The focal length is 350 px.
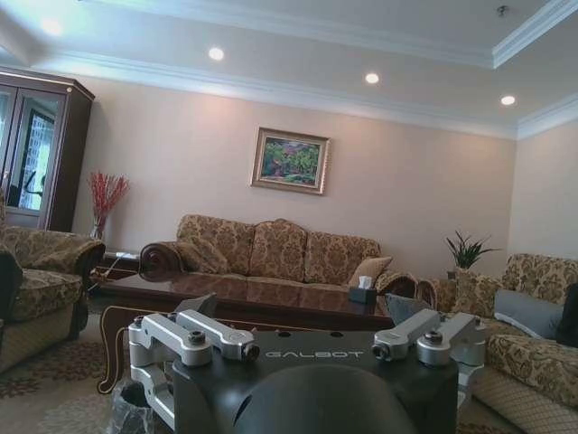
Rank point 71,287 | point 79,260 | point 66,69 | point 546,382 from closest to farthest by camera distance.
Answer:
point 546,382 → point 71,287 → point 79,260 → point 66,69

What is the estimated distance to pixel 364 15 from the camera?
9.068 ft

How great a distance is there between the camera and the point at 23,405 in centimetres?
147.2

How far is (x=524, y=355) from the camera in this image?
67.11 inches

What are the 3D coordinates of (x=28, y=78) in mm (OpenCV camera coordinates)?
(-2400, -1324, 3295)

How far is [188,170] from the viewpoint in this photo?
382.5 centimetres

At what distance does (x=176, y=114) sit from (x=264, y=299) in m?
2.776

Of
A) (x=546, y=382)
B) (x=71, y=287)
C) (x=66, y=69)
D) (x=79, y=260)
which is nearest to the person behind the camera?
(x=546, y=382)

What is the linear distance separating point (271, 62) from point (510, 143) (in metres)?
2.931

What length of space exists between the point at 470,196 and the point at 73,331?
4.027 meters

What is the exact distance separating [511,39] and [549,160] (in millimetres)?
1481

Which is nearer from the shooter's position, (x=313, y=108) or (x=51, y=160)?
(x=51, y=160)

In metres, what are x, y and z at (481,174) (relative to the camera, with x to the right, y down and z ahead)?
(2.280, -0.523, 4.062)

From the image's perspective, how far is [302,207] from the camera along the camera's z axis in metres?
3.893

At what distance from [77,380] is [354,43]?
306.0 centimetres

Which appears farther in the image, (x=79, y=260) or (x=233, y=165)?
(x=233, y=165)

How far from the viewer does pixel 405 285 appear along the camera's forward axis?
2.957 m

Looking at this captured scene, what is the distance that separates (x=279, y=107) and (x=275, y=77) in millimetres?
315

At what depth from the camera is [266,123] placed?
3.915 metres

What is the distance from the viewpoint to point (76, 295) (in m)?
2.100

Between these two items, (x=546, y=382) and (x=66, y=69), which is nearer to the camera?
(x=546, y=382)

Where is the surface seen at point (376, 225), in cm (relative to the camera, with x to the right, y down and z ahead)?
(101.8, 7.0, 393.3)

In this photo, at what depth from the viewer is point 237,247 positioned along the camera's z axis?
348.6cm
